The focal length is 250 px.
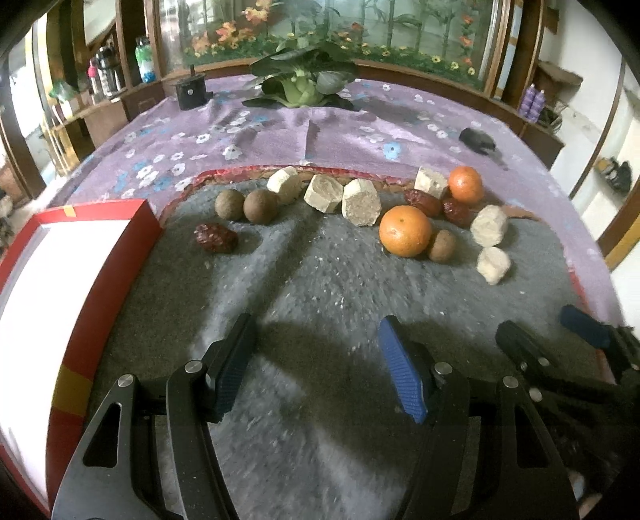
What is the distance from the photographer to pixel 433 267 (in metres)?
0.15

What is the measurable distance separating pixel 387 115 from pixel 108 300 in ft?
1.36

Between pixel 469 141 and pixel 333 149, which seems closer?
pixel 333 149

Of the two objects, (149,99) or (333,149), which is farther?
(149,99)

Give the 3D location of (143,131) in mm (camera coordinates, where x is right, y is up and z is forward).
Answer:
(-300, 226, 304)

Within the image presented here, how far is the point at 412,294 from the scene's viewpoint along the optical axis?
0.14 metres

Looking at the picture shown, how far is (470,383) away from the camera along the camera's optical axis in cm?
6.7

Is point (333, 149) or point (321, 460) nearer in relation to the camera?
point (321, 460)

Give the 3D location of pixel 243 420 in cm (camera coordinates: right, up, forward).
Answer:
(-3.4, -7.3, 9.3)

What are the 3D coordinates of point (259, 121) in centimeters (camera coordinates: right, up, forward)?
(-7.9, 19.1, 29.3)

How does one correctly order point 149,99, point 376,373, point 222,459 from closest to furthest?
1. point 222,459
2. point 376,373
3. point 149,99

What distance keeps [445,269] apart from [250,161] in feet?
0.66

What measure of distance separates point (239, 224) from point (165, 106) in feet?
1.47

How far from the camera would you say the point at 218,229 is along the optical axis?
14.6cm

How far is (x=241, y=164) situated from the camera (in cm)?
22.1

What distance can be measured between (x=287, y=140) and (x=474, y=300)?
0.798 ft

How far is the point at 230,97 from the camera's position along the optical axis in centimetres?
37.8

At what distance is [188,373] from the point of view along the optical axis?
68 millimetres

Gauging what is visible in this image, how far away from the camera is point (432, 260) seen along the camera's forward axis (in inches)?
6.15

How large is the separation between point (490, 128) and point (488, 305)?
48.1 cm

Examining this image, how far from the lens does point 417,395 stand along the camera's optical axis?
6.6 centimetres

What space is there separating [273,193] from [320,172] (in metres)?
0.06

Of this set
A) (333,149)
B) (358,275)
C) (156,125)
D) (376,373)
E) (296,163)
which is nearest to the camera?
(376,373)
